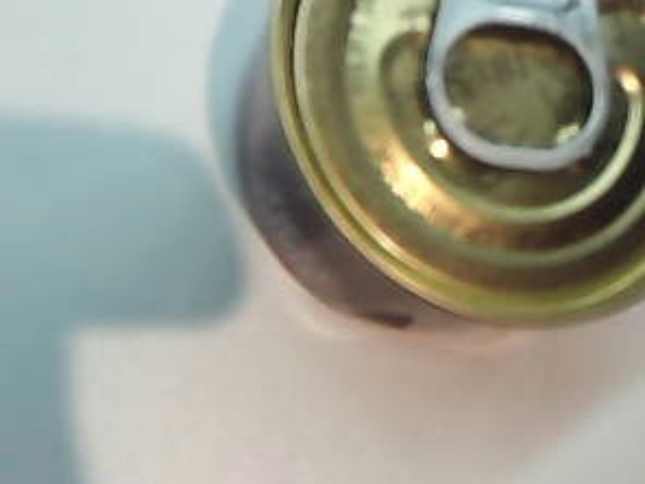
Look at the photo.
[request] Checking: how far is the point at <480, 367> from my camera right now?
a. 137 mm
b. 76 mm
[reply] a
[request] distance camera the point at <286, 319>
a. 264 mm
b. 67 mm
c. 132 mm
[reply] c
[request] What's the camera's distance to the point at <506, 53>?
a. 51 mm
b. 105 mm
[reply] b
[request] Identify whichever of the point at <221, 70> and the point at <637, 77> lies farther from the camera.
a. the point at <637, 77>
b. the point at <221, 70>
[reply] b
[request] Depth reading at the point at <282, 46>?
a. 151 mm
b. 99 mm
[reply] b
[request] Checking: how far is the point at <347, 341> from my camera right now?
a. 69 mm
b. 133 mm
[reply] b
